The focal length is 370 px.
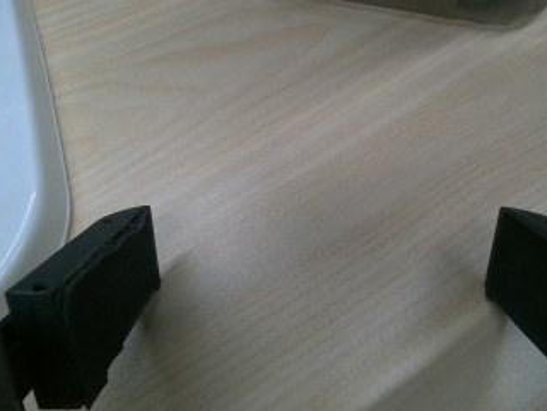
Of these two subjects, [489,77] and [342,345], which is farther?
[489,77]

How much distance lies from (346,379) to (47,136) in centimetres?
12.1

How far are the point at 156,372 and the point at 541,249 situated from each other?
9.3cm

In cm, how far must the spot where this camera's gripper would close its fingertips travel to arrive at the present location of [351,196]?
1.4

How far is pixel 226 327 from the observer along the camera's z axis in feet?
0.325

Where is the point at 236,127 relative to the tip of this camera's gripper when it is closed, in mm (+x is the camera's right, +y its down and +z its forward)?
(-27, -34, 15)

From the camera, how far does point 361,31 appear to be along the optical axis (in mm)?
146

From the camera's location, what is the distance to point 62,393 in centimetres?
6.3

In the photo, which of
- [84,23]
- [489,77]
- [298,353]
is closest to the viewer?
[298,353]

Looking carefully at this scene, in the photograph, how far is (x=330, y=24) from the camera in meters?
0.148

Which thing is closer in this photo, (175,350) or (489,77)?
(175,350)

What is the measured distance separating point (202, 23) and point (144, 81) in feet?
0.119

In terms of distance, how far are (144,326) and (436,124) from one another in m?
0.111

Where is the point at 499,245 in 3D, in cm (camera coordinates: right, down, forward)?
(5.2, 0.9, 8.3)

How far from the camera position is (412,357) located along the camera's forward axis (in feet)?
0.306

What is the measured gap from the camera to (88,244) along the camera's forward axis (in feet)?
0.238

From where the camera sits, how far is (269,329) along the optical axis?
3.87 inches

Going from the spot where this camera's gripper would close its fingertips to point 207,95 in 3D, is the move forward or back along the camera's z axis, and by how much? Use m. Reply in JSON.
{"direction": "forward", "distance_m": 0.022}

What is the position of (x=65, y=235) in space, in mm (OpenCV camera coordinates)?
(-62, 9, 114)

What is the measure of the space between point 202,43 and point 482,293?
5.16 inches

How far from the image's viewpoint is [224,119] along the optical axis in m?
0.130

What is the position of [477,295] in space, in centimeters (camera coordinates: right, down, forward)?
(5.6, 2.5, 9.9)

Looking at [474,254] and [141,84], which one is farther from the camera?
[141,84]

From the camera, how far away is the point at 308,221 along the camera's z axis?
111mm

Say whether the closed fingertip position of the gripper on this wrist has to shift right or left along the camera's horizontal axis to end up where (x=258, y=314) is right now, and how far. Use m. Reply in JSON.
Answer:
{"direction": "left", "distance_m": 0.018}

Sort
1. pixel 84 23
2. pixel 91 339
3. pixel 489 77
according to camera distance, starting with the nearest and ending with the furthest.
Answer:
pixel 91 339 → pixel 489 77 → pixel 84 23

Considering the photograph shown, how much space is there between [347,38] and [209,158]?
0.074 meters
